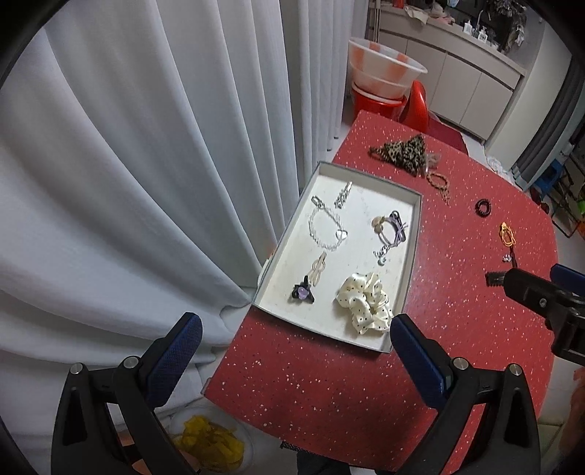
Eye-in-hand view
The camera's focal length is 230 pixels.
depth reading for the surface at (x=468, y=267): 13 in.
measured depth of the surface at (x=448, y=135): 33 in.
true distance the surface at (x=284, y=318) to the surface at (x=461, y=244): 14 in.
